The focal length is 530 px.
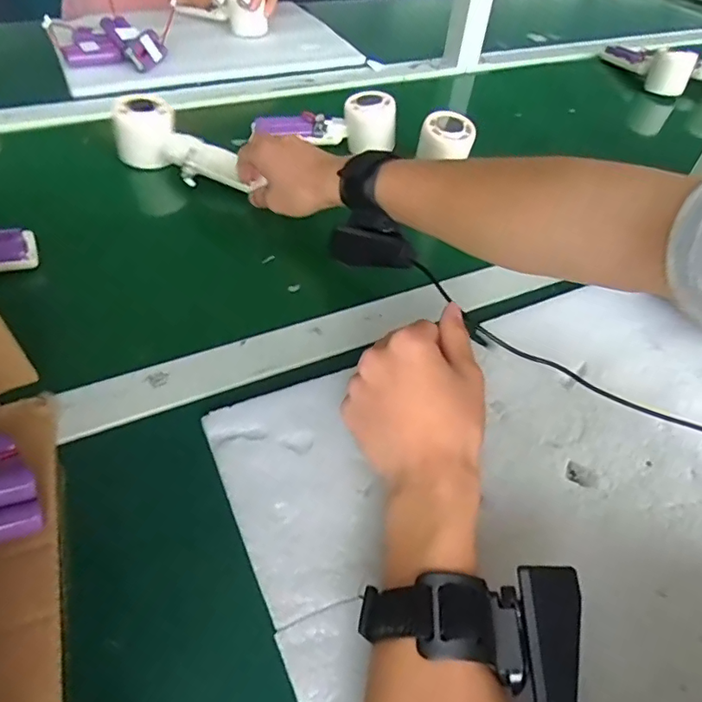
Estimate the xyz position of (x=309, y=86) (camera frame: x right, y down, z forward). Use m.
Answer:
(-0.057, -0.358, 0.717)

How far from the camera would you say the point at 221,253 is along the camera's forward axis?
0.62m

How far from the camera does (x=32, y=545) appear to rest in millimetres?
291

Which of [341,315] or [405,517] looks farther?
[341,315]

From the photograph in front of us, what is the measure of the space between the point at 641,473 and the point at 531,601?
0.15 m

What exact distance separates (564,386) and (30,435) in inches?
14.29

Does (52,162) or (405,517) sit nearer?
(405,517)

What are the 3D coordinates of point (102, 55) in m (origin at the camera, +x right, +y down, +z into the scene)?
(-0.316, -0.376, 0.676)

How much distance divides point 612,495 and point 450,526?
14.1cm

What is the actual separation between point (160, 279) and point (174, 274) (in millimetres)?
19

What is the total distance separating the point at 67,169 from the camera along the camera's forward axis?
0.69 m

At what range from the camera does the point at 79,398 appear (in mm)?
358

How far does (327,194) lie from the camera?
441 mm

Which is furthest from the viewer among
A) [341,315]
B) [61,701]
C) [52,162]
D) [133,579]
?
[52,162]

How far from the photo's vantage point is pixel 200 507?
1.083 ft

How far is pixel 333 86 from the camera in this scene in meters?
0.72

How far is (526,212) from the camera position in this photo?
34.2cm

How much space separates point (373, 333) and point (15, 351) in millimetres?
244

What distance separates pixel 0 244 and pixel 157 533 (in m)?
0.29

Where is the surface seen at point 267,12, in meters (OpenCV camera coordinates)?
(-0.126, -0.511, 0.801)

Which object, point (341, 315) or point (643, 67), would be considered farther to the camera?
point (643, 67)

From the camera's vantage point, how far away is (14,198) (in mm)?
696

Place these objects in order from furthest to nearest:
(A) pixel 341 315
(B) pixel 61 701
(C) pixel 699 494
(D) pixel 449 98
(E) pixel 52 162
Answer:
1. (D) pixel 449 98
2. (E) pixel 52 162
3. (A) pixel 341 315
4. (C) pixel 699 494
5. (B) pixel 61 701
